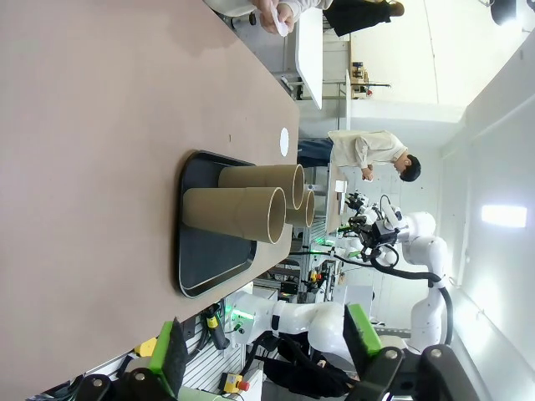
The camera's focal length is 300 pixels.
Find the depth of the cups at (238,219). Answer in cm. Looks like 43.7 centimetres.
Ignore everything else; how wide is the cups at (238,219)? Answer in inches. Maybe 2.9 inches.
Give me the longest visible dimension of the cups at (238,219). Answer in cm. About 16.7 centimetres, I think.
